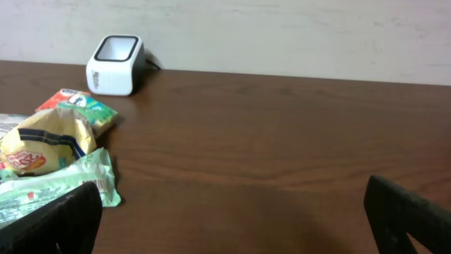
Before grasping the packet at (x=23, y=194), should you move the gripper right?
Options: No | Yes
No
Compute the distance along the gripper's forward axis from the finger tips to the packet at (x=23, y=194).
Options: 0.12 m | 0.09 m
0.12 m
